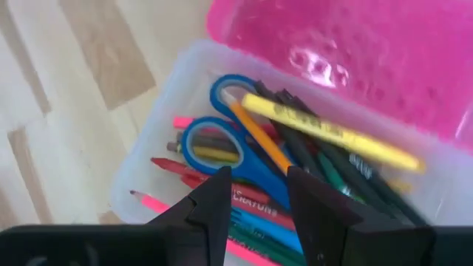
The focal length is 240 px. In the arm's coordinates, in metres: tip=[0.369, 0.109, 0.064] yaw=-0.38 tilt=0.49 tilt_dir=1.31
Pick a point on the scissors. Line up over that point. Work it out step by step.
Scissors: at (250, 169)
Spot straight below the gripper: (258, 172)
Gap right in the image ≈ -0.005 m
Gap up in the image ≈ 0.002 m
Image right, in the arm's axes = (cos(yaw), sin(yaw)) = (cos(-0.38), sin(-0.38)) = (0.929, -0.371)
Image up, in the arm's axes = (-sin(yaw), cos(yaw)) = (0.371, 0.929)
Move = gap right × image right + gap up × image up = -0.005 × (0.929, -0.371) + 0.002 × (0.371, 0.929) = (-0.004, 0.004) m
Target = tip + move = (0.369, 0.109) + (-0.004, 0.004) = (0.365, 0.113) m
Distance to move = √((-0.004)² + 0.004²) = 0.006 m
Already lined up (within 0.02 m)? 0.006 < 0.02, so yes
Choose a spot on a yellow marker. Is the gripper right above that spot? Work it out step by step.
Yellow marker: at (355, 141)
Spot straight below the gripper: (258, 172)
Gap right in the image ≈ 0.064 m
Gap up in the image ≈ 0.021 m
Image right, in the arm's axes = (cos(yaw), sin(yaw)) = (cos(-0.38), sin(-0.38)) = (0.929, -0.371)
Image up, in the arm's axes = (-sin(yaw), cos(yaw)) = (0.371, 0.929)
Move = gap right × image right + gap up × image up = 0.064 × (0.929, -0.371) + 0.021 × (0.371, 0.929) = (0.067, -0.004) m
Target = tip + move = (0.369, 0.109) + (0.067, -0.004) = (0.436, 0.105) m
Distance to move = √(0.067² + (-0.004)²) = 0.067 m
Lined up (within 0.02 m)? 0.067 ≥ 0.02, so no
